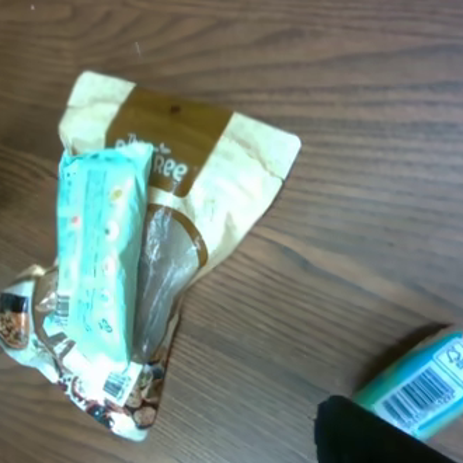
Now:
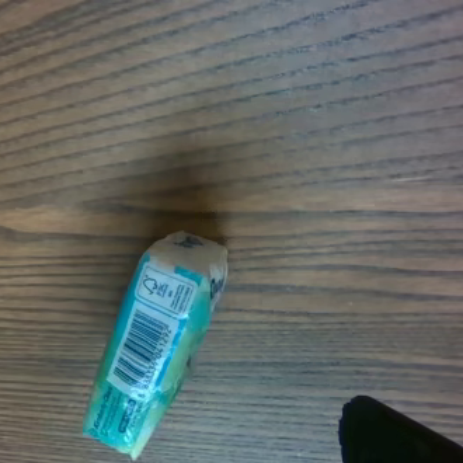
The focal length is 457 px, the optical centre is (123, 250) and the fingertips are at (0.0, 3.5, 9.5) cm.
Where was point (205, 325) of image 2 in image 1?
out of view
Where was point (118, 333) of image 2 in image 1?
[398, 377]
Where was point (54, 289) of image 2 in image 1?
[317, 319]
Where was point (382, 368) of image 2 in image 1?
out of view
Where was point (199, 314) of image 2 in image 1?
out of view
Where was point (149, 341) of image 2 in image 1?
[429, 395]
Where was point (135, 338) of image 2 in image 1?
[415, 387]
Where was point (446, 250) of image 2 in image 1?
out of view
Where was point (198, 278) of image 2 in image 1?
out of view
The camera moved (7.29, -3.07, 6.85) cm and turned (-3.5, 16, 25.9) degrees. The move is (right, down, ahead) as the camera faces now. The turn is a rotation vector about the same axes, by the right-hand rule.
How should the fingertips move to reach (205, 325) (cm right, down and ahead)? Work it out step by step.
Same point in image 1: out of view, so can't triangulate
Estimated depth ≈ 15.1 cm
Right of the camera = (x − centre x) × depth / focal length = (205 − 123) × 15.1 / 457 = 2.7 cm
Down from the camera = (y − centre y) × depth / focal length = (325 − 250) × 15.1 / 457 = 2.5 cm
From the fingertips = (right, down, depth) − fingertips = (2.7, 2.5, 15.1) − (0.0, 3.5, 9.5) = (2.7, -1.0, 5.6) cm
Between the fingers? no
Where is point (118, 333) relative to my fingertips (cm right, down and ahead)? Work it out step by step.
Same point in image 1: (398, 377)
Lens distortion: small
With the camera's turn undone = (398, 377) rotated by (3.5, -16, -25.9) degrees = (265, 246)
Shift in x = 265 − 118 = 147 px
Pixels from centre = 265 − 123 = 142 px
Depth = (focal length × move right − pixels from centre × move ahead) / shift = (457 × 7.29 − 142 × 6.85) / 147 = (3331.53 − 972.7) / 147 = 2358.83 / 147 = 16.0 cm
Right of the camera = (x − centre x) × depth / focal length = (118 − 123) × 16.0 / 457 = -0.2 cm
Down from the camera = (y − centre y) × depth / focal length = (333 − 250) × 16.0 / 457 = 2.9 cm
From the fingertips = (right, down, depth) − fingertips = (-0.2, 2.9, 16.0) − (0.0, 3.5, 9.5) = (-0.2, -0.6, 6.5) cm
Between the fingers? no
